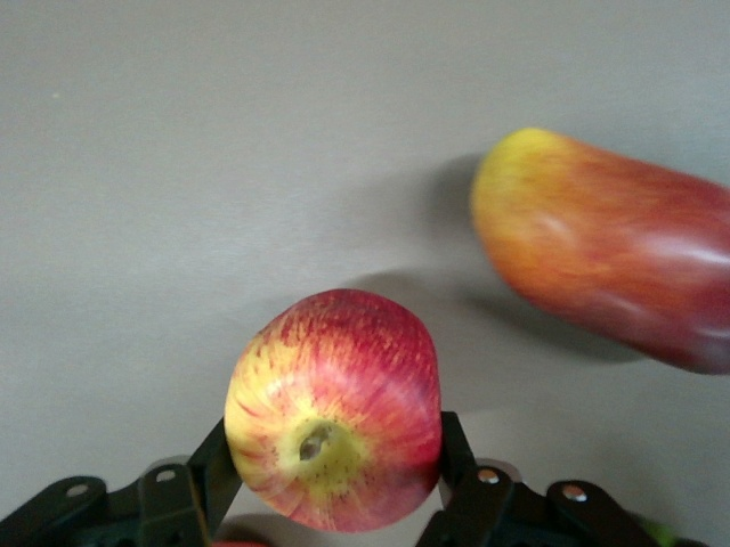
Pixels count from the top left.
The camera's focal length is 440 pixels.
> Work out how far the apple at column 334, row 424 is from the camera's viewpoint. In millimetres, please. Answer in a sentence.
The apple at column 334, row 424 is at a depth of 120 mm.
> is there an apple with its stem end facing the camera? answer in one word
yes
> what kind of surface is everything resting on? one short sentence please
it's all on a plain, smooth grey surface.
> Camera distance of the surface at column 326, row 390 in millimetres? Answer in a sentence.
The distance between the lens and the surface at column 326, row 390 is 118 mm.
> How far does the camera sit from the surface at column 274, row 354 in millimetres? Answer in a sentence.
The range from the camera to the surface at column 274, row 354 is 124 mm.
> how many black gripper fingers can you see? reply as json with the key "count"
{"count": 2}
